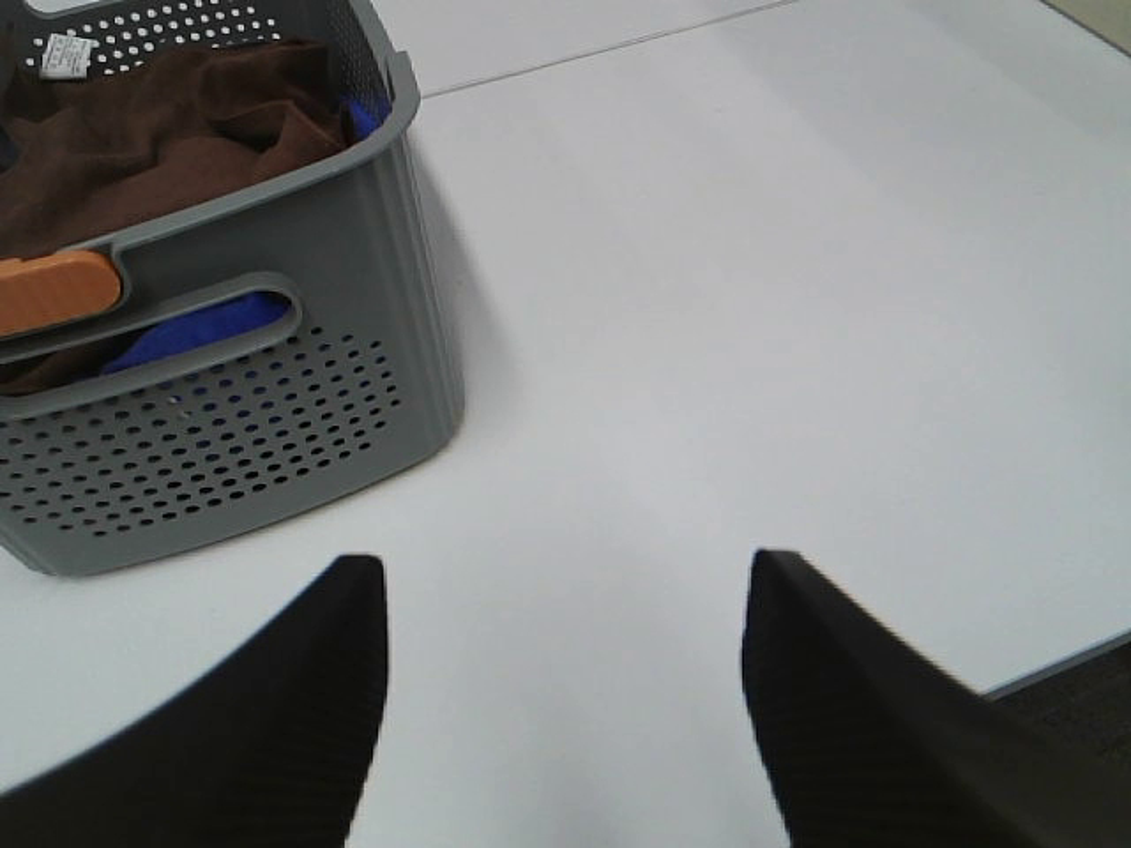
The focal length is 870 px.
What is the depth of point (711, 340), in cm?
50.5
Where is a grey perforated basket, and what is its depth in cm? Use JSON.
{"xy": [264, 440], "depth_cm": 38.8}
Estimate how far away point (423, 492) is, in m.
0.45
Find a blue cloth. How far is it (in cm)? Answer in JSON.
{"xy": [204, 327], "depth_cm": 34.1}
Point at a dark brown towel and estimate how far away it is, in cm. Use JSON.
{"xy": [166, 152], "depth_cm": 48.8}
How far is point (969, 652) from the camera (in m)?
0.37
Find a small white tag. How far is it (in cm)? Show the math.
Position in the image: (66, 53)
Endpoints: (44, 50), (89, 66)
Size in the image = sqrt((89 - 44)^2 + (66 - 50)^2) = 48 px
True size: about 3.0 cm
Distance from the camera = focal length * true size / size in the image = 870 * 3.0 / 48 = 54.4 cm
